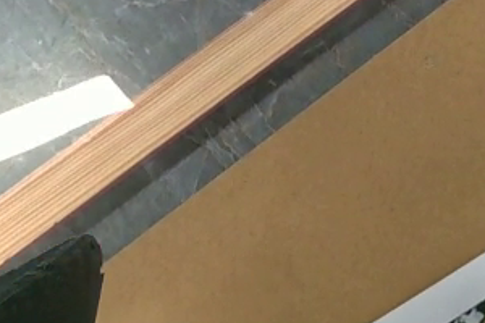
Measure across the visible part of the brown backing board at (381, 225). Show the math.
Real size ≈ 7.3 cm
Endpoints: (306, 111), (424, 289)
Size in pixels = sqrt((424 - 306)^2 + (289 - 111)^2) = 214 px
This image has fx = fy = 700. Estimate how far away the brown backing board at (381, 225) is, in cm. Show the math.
Distance = focal length * real size / size in pixels = 700 * 7.3 / 214 = 23.9 cm
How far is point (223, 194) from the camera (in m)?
0.234
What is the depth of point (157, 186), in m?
0.243
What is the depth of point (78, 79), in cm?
24.4
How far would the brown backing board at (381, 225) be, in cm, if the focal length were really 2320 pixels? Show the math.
Distance = focal length * real size / size in pixels = 2320 * 7.3 / 214 = 79.1 cm
